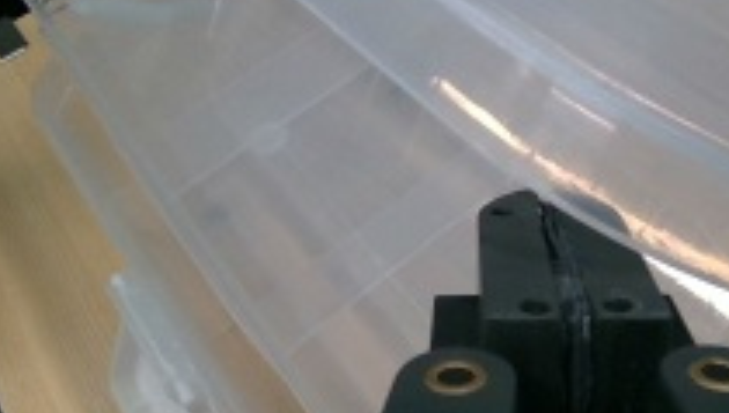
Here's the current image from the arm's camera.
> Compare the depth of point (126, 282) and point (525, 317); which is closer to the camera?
I'd say point (525, 317).
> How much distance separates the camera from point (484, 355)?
Maybe 7.3 cm.
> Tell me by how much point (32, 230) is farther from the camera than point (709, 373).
About 37.7 cm.
